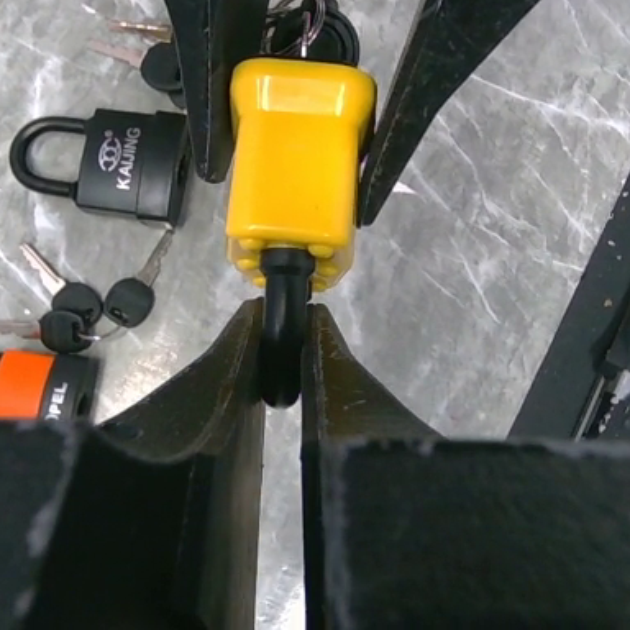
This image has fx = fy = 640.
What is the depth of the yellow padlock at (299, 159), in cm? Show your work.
True size ≈ 3.5 cm
Opposite edges: (294, 247), (305, 62)
Size in pixels = √((305 − 294)² + (247 − 62)²) = 185 px
Distance = focal length × true size ÷ size in pixels = 640 × 3.5 ÷ 185 = 12.1 cm
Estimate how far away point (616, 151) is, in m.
0.368
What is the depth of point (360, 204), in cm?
14.2
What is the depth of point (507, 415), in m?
0.333
